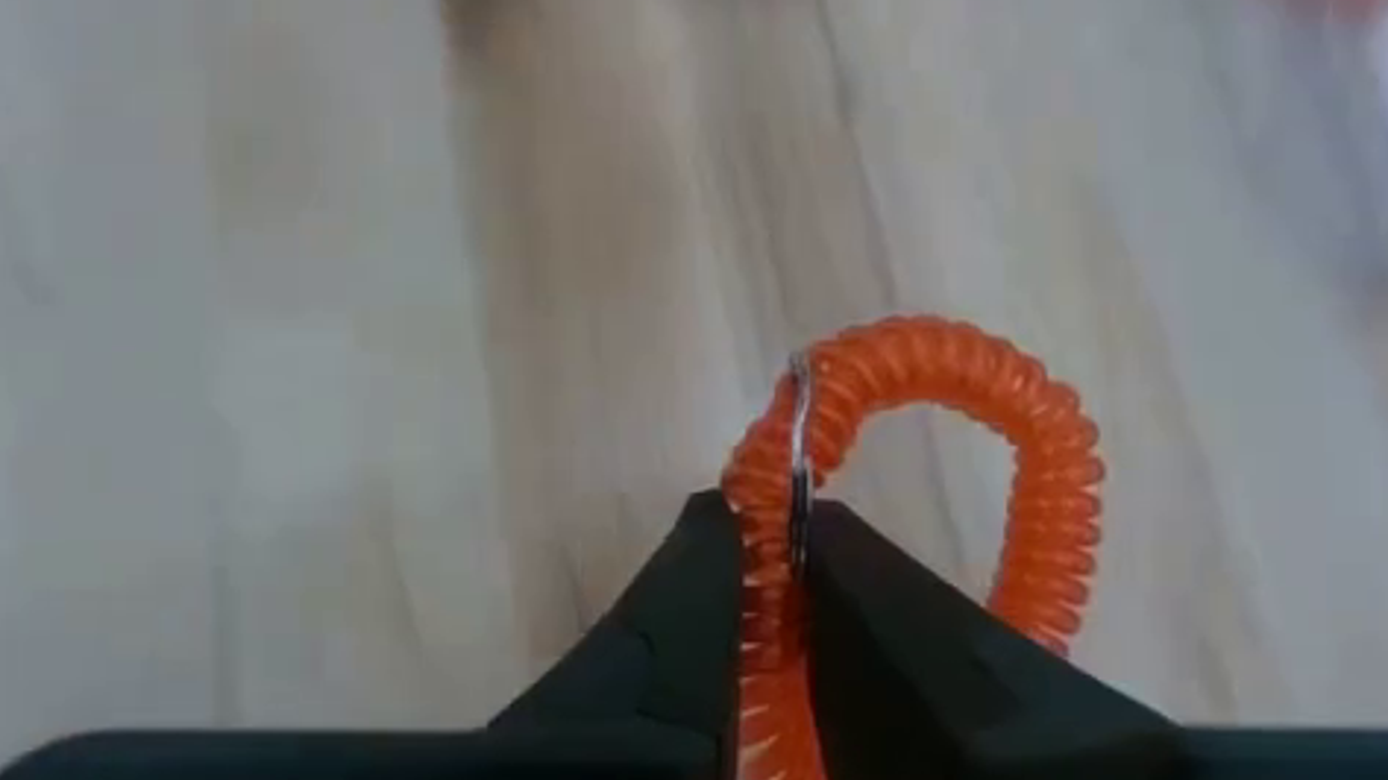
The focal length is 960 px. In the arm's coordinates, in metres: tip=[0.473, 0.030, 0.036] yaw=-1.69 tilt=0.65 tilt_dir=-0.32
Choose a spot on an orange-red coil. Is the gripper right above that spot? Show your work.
Orange-red coil: pixel (899, 362)
Where the gripper would land: (698, 565)
Error right in the picture ≈ 0.013 m
Error up in the picture ≈ 0.019 m
Picture right, in the arm's axes = (cos(yaw), sin(yaw)) = (cos(-1.69), sin(-1.69)) = (-0.119, -0.993)
Picture up, in the arm's axes = (-sin(yaw), cos(yaw)) = (0.993, -0.119)
Move = error right · picture right + error up · picture up = 0.013 · (-0.119, -0.993) + 0.019 · (0.993, -0.119) = (0.017, -0.015) m
Goal = tip + move = (0.473, 0.030) + (0.017, -0.015) = (0.490, 0.015) m
Length of the move = √(0.017² + (-0.015)²) = 0.023 m
Lined up (within 0.02 m)? 0.023 ≥ 0.02, so no
